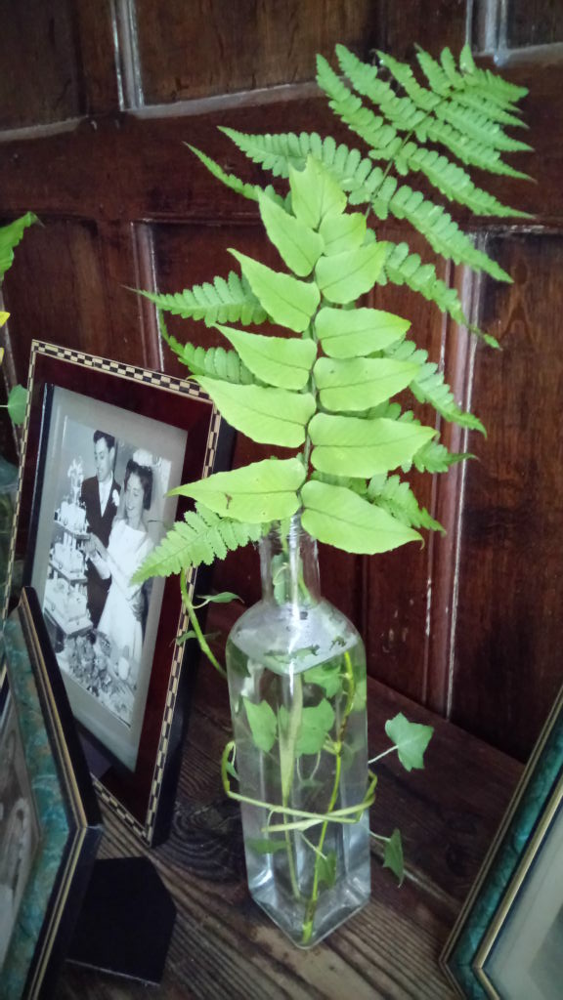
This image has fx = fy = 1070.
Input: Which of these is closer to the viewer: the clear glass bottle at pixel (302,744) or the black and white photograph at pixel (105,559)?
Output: the clear glass bottle
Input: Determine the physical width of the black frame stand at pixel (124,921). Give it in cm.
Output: 5.9 cm
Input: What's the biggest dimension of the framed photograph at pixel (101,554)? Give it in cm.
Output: 27.7 cm
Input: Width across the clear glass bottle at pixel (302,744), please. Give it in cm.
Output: 6.1 cm
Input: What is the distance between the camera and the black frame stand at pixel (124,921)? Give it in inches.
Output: 21.2 in
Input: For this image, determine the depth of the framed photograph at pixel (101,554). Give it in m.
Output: 0.624 m
